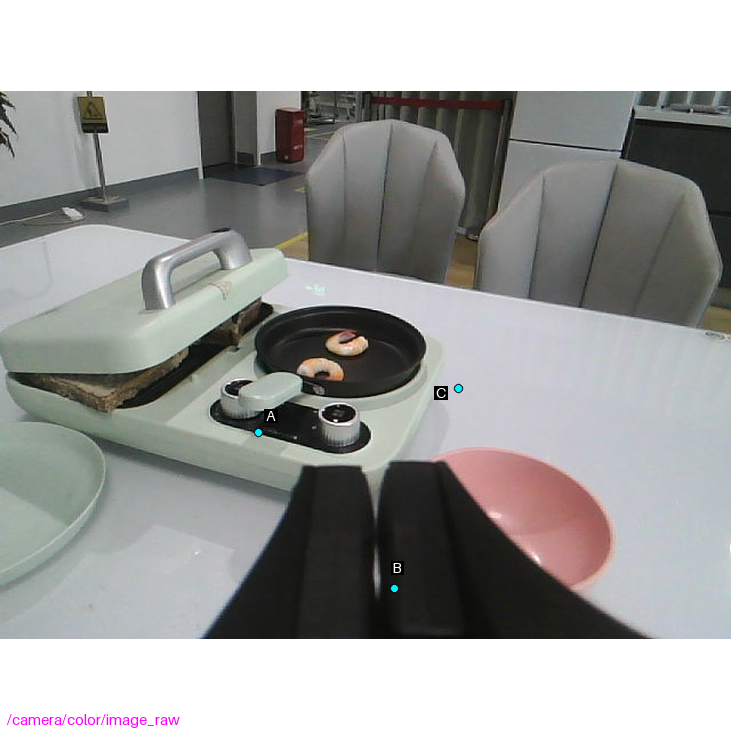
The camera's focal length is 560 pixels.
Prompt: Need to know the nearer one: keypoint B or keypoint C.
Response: I'd say keypoint B.

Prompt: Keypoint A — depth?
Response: Roughly 42.9 centimeters from the viewpoint.

